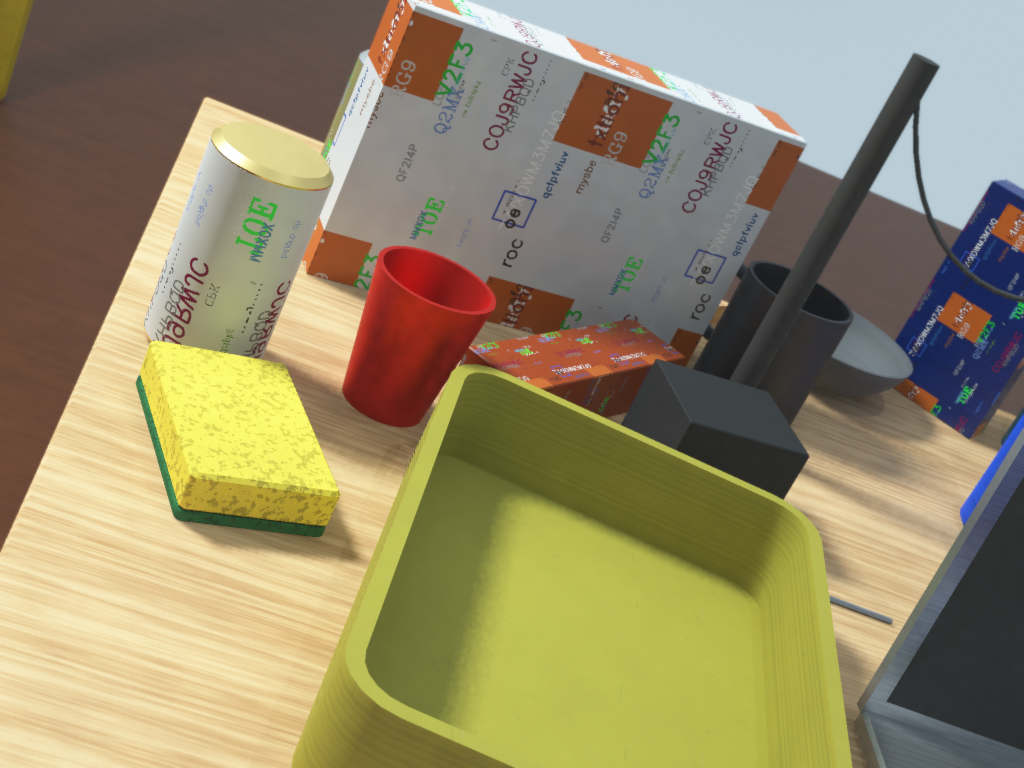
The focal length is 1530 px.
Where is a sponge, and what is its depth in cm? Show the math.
Location: (234, 441)
Endpoints: (148, 428), (321, 449)
Size in pixels = sqrt((321 - 148)^2 + (449 - 428)^2) = 174 px
True size: about 8.3 cm
Depth = focal length * true size / size in pixels = 1530 * 8.3 / 174 = 73.0 cm
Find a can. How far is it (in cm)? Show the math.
Location: (239, 241)
Endpoints: (203, 348), (281, 132)
Size in pixels = sqrt((281 - 203)^2 + (348 - 132)^2) = 230 px
True size: about 12.0 cm
Depth = focal length * true size / size in pixels = 1530 * 12.0 / 230 = 79.8 cm
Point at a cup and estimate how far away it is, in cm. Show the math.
Location: (413, 333)
Endpoints: (368, 417), (447, 259)
Size in pixels = sqrt((447 - 368)^2 + (417 - 259)^2) = 177 px
True size: about 10.1 cm
Depth = focal length * true size / size in pixels = 1530 * 10.1 / 177 = 87.3 cm
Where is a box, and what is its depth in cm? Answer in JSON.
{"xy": [971, 321], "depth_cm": 120.7}
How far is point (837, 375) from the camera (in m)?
1.136
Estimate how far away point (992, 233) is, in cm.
118.8
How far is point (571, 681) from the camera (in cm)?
70.4
